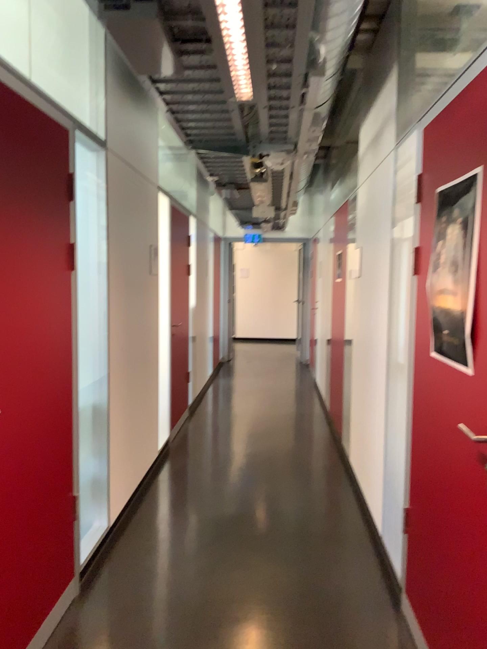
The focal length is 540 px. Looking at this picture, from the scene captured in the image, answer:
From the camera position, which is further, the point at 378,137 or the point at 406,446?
the point at 378,137

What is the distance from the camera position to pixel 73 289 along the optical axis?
2.40 metres

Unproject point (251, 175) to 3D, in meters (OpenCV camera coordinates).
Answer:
(0.05, -1.23, 4.50)

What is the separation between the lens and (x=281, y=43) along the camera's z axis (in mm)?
1948

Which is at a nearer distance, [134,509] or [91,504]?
[91,504]

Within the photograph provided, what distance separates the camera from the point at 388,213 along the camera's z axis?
9.42 ft

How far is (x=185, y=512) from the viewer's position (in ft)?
11.1

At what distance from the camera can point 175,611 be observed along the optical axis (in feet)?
7.87

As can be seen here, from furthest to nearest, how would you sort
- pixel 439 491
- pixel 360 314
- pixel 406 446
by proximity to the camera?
pixel 360 314 → pixel 406 446 → pixel 439 491

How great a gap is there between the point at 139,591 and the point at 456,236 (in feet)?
6.88

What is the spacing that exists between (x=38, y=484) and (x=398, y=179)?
2.12m

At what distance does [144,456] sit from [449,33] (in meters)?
3.43

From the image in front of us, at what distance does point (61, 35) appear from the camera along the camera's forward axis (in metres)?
2.80

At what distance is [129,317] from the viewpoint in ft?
11.2

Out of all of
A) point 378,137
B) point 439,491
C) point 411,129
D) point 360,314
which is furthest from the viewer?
point 360,314

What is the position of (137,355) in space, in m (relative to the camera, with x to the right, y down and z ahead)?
(-0.72, 0.22, 3.62)

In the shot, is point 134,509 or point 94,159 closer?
point 94,159

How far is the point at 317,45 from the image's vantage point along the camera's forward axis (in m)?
2.00

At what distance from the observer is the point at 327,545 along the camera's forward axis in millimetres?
2984

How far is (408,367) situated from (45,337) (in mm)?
1524

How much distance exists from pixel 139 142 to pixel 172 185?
126 cm

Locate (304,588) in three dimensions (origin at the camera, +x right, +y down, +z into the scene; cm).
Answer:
(29, 127, 258)

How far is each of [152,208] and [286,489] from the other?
222cm
